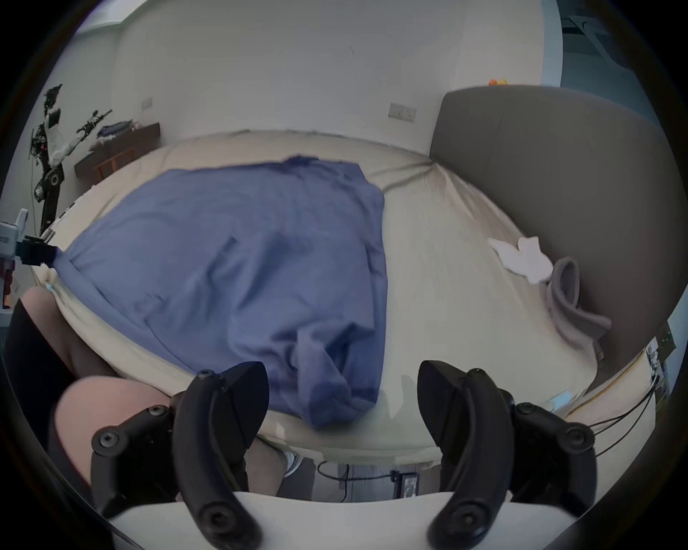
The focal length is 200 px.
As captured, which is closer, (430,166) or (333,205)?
(333,205)

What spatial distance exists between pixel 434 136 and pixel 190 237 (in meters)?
1.45

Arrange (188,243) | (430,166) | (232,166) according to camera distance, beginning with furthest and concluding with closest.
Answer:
1. (430,166)
2. (232,166)
3. (188,243)

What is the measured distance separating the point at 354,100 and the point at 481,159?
903mm

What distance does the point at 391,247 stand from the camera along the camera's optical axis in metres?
0.27

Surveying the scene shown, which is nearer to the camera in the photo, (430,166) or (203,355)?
(203,355)

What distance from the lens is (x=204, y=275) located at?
0.674 feet

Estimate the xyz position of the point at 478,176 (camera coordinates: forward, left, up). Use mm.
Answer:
(638, -538, 397)

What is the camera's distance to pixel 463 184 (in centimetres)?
68.1

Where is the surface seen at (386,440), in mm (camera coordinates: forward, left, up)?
(114, -31, -120)

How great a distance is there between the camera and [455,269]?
260 millimetres

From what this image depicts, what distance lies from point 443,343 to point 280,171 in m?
0.48

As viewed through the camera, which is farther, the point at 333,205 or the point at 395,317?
the point at 333,205

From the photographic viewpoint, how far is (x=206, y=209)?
29.0cm

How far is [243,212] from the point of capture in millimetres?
287

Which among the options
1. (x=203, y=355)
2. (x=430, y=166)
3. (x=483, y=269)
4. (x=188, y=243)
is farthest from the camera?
(x=430, y=166)

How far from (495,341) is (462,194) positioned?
21.47 inches

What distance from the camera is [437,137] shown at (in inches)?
39.44

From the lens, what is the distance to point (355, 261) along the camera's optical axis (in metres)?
0.23

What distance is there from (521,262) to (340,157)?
0.63 m

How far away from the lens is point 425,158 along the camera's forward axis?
1024mm

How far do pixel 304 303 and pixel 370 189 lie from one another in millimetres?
270

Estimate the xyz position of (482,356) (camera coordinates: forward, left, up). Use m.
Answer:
(0.168, -0.143, -0.084)
